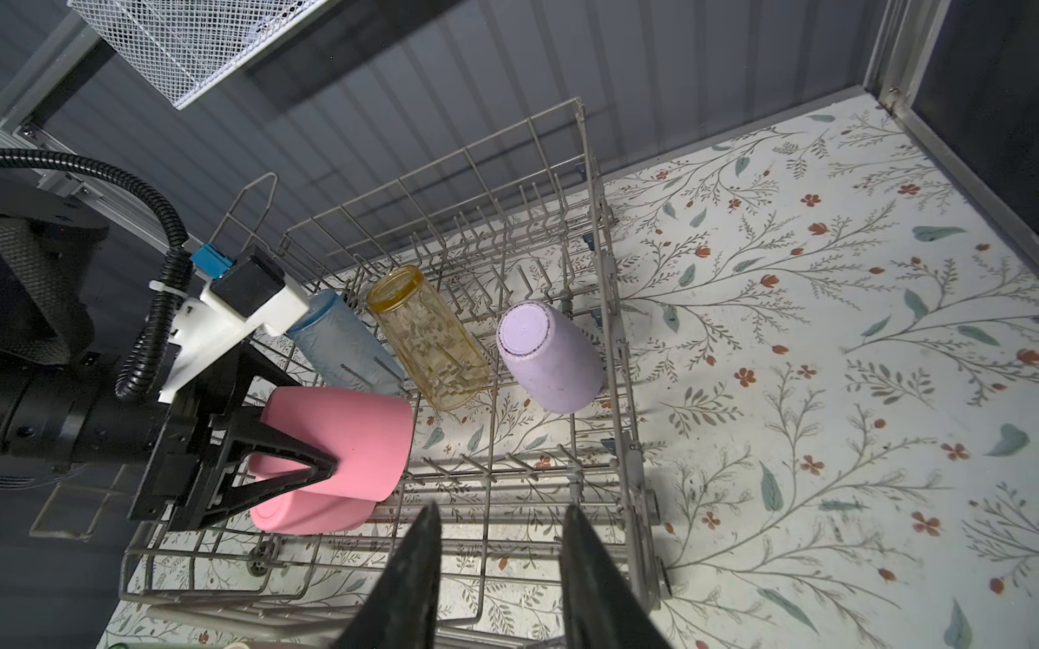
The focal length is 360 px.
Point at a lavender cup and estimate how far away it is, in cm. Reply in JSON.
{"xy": [550, 355], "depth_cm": 28.1}
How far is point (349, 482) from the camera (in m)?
0.275
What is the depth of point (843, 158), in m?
0.407
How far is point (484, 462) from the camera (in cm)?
41.4
